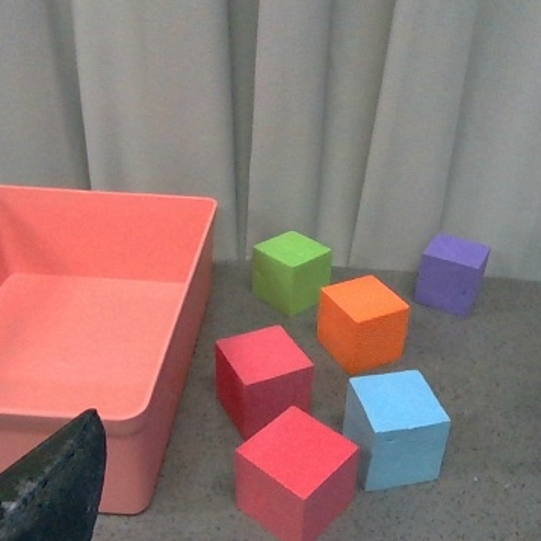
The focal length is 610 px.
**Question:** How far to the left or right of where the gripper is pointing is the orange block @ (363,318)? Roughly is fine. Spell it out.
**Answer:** Five centimetres to the right.

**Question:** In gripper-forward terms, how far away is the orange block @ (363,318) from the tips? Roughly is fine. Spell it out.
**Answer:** Thirty-eight centimetres.

